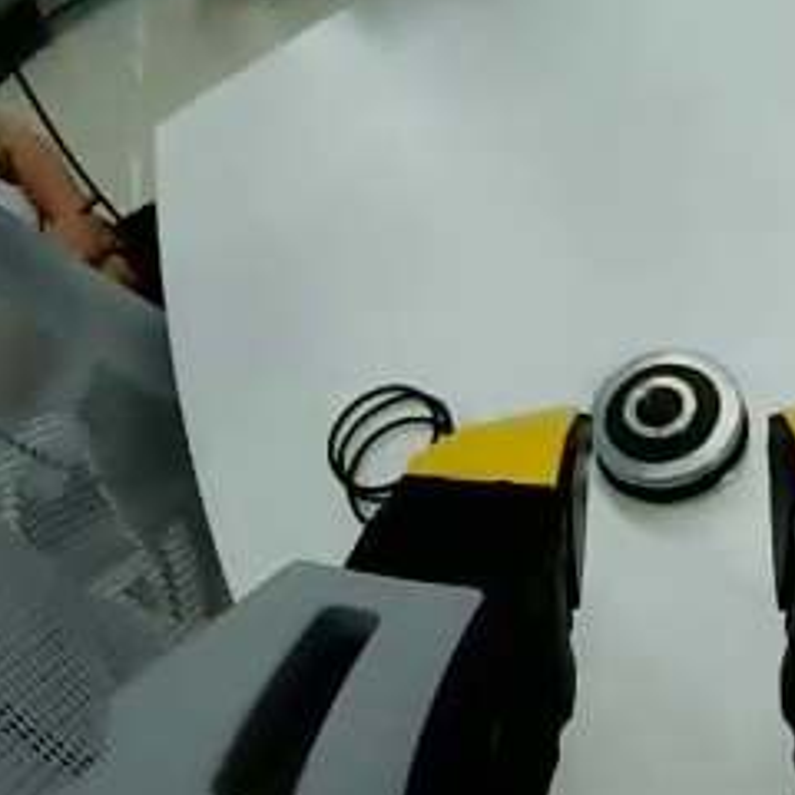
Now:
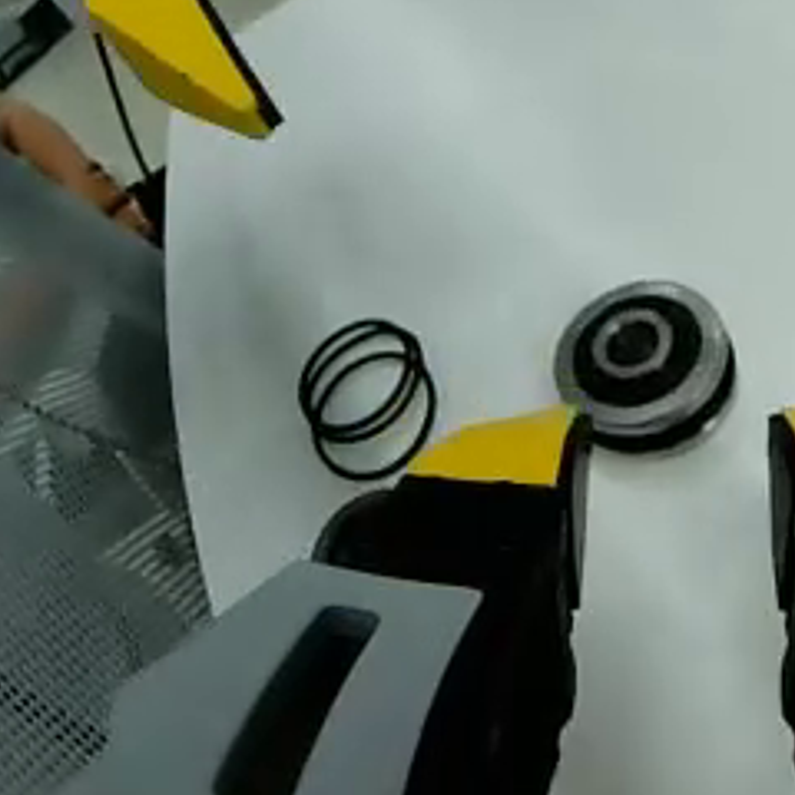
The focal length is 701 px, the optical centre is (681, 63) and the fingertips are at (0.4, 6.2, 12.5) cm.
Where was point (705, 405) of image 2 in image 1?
[724, 462]
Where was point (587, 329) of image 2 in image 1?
[616, 394]
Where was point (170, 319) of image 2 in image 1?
[179, 372]
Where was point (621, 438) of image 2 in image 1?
[644, 489]
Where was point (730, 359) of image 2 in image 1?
[745, 419]
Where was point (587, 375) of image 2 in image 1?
[617, 432]
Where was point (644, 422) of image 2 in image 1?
[668, 477]
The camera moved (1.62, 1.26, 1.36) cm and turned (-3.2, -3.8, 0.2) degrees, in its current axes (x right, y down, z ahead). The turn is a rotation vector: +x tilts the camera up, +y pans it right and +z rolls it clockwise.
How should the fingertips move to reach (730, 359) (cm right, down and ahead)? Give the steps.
In image 1: (745, 419)
Lens distortion: significant, but it mostly cancels in the depth
Corrected for the turn = (745, 419) rotated by (3.2, 3.8, -0.2) degrees = (791, 373)
Parallax in x = 791 − 730 = 61 px
Pixels from centre = 791 − 681 = 110 px
Depth = (focal length × move right − pixels from centre × move ahead) / parallax = (701 × 1.62 − 110 × 1.36) / 61 = (1135.62 − 149.6) / 61 = 986.02 / 61 = 16.2 cm
Right of the camera ≈ 1.2 cm
Down from the camera ≈ 7.3 cm
Offset = (right, down, depth) − fingertips = (1.2, 7.3, 16.2) − (0.4, 6.2, 12.5) = (0.8, 1.1, 3.7) cm
Would the fingertips close on that exact spot? no
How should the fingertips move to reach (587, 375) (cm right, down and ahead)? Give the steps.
In image 1: (617, 432)
Lens distortion: significant, but it mostly cancels in the depth
Corrected for the turn = (617, 432) rotated by (3.2, 3.8, -0.2) degrees = (666, 382)
Parallax in x = 666 − 587 = 79 px
Pixels from centre = 666 − 681 = -15 px
Depth = (focal length × move right − pixels from centre × move ahead) / parallax = (701 × 1.62 − (-15) × 1.36) / 79 = (1135.62 − (-20.4)) / 79 = 1156.02 / 79 = 14.6 cm
Right of the camera ≈ -2.1 cm
Down from the camera ≈ 7.1 cm
Offset = (right, down, depth) − fingertips = (-2.1, 7.1, 14.6) − (0.4, 6.2, 12.5) = (-2.5, 0.9, 2.1) cm
Would the fingertips close on that exact spot? no
